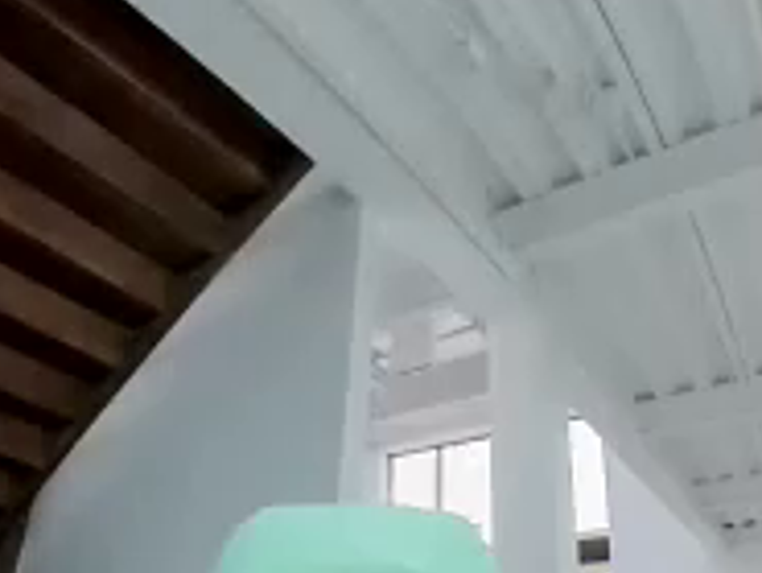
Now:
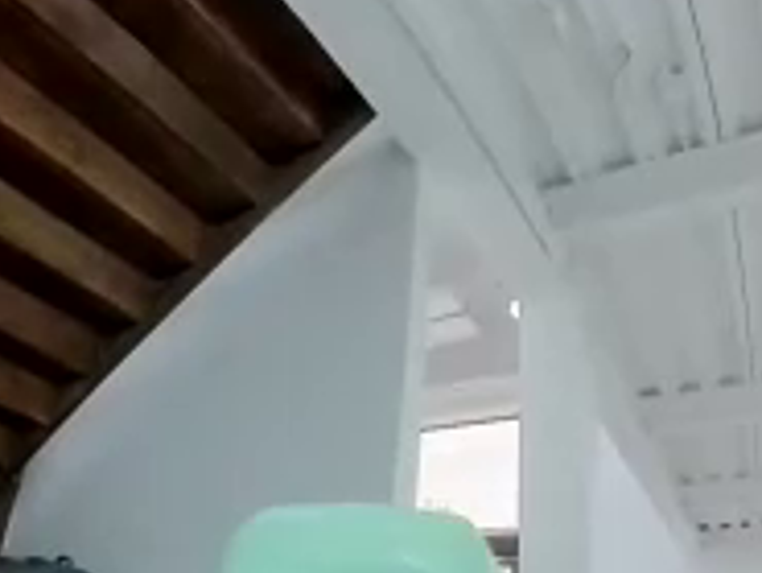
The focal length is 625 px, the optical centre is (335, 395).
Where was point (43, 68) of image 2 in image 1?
[3, 148]
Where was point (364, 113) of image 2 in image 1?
[303, 161]
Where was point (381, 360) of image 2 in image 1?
[326, 395]
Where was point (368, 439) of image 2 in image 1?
[315, 470]
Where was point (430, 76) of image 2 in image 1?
[357, 122]
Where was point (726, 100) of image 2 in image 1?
[663, 109]
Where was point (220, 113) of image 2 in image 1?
[171, 173]
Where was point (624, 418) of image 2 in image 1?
[616, 425]
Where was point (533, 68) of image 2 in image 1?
[463, 99]
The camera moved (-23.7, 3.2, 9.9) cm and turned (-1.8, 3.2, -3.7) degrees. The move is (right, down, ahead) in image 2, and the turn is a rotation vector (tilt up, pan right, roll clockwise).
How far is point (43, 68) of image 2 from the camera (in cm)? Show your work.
In image 1: (3, 148)
Lens distortion: too large to triangulate
Estimated depth ≈ 147.1 cm
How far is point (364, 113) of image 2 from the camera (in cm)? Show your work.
In image 1: (303, 161)
Lens distortion: too large to triangulate
Estimated depth ≈ 178.3 cm
